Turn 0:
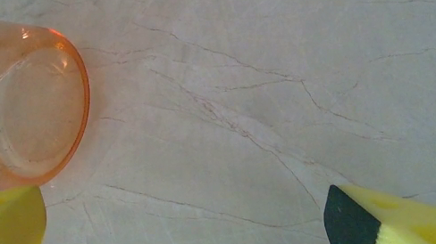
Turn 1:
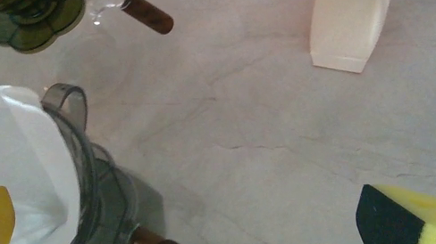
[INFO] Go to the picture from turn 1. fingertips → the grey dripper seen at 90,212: 0.086 m
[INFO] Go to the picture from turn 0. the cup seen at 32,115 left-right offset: left 0.101 m
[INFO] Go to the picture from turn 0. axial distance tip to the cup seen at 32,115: 0.129 m
